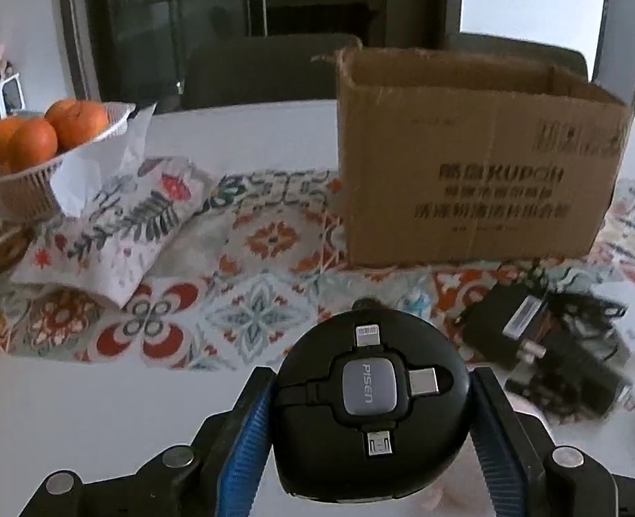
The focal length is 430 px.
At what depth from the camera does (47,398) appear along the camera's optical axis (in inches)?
10.28

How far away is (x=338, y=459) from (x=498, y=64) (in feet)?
1.34

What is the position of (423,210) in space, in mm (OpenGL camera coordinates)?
(80, 37, -314)

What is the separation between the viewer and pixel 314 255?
37.2 cm

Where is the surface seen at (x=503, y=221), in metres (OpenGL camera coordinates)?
(0.149, 0.030, -0.317)

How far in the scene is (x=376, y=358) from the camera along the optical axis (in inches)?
4.11

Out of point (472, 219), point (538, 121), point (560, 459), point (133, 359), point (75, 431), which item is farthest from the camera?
point (472, 219)

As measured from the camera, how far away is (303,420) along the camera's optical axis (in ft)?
0.33

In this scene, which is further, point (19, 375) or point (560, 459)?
point (19, 375)

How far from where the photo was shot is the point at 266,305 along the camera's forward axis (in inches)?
12.86

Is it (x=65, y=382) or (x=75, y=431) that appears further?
(x=65, y=382)

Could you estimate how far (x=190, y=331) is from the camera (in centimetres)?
30.9

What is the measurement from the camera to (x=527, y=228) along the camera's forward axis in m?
0.32

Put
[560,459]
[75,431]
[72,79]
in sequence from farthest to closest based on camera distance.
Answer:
1. [72,79]
2. [75,431]
3. [560,459]

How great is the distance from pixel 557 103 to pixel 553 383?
0.19m

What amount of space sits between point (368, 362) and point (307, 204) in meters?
0.35

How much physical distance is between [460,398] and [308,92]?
2.486 feet

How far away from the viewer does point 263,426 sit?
0.325ft

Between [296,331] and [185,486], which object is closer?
[185,486]

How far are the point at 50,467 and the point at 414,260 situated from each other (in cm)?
32.3

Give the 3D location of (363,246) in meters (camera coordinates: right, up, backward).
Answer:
(0.037, 0.010, -0.339)

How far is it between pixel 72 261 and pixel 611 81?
4020 mm

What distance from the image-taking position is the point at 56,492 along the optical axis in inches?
2.44
